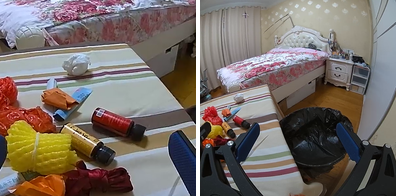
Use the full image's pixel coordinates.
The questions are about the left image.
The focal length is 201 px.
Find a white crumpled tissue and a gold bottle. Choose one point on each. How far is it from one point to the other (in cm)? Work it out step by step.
White crumpled tissue: at (76, 64), depth ≈ 35.5 cm
Gold bottle: at (88, 143), depth ≈ 21.8 cm
Offset in the image plane ≈ 10.0 cm
Depth offset = 35.5 - 21.8 = 13.7 cm
Straight-line distance = sqrt(offset in the image plane^2 + depth offset^2) = sqrt(10.0^2 + 13.7^2) = 17.0 cm
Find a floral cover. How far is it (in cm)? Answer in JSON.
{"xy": [84, 1], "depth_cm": 86.6}
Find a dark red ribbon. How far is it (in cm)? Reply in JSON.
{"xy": [101, 182], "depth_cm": 17.8}
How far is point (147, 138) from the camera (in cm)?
24.5
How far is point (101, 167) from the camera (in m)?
0.211
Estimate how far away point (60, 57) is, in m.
0.434
